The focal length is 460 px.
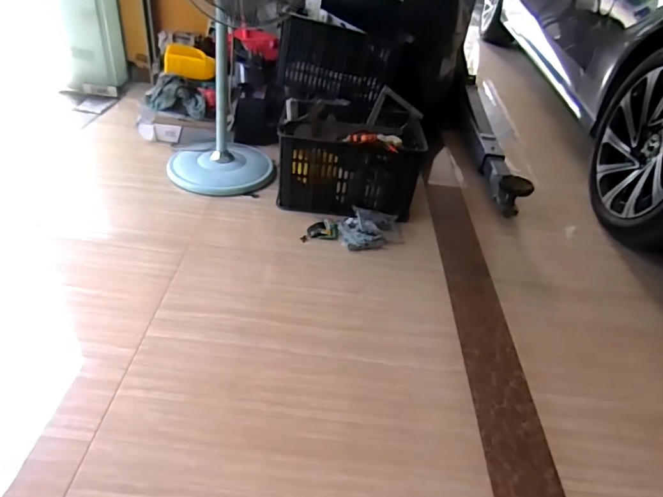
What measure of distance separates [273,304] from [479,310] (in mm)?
604

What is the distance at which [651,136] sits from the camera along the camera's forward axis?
1.602 metres

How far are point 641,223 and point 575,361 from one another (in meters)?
0.649

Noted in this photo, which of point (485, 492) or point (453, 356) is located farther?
point (453, 356)

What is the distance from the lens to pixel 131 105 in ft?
8.260

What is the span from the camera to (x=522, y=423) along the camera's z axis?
3.502 feet

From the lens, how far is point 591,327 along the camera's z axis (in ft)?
4.309

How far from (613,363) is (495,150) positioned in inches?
43.85

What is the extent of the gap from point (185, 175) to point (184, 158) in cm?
12.4

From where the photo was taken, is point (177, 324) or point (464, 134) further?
point (464, 134)

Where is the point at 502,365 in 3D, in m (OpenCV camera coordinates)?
(0.438, 0.301, 1.192)

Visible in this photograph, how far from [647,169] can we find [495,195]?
50.3cm

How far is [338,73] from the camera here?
76.95 inches

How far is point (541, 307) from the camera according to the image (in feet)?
4.587

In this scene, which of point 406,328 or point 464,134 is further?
point 464,134

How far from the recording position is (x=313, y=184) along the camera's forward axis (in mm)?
1640

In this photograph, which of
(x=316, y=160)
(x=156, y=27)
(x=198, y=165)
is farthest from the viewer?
(x=156, y=27)

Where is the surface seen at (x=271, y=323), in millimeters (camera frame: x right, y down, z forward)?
(-159, 199, 1233)

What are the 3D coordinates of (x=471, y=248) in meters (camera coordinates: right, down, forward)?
(0.487, -0.001, 1.612)

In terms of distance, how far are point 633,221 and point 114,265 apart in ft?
5.565

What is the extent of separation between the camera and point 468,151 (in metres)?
2.194

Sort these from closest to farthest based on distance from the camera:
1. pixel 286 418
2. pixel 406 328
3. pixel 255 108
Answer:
pixel 286 418
pixel 406 328
pixel 255 108

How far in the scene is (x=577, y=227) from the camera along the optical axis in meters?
2.091
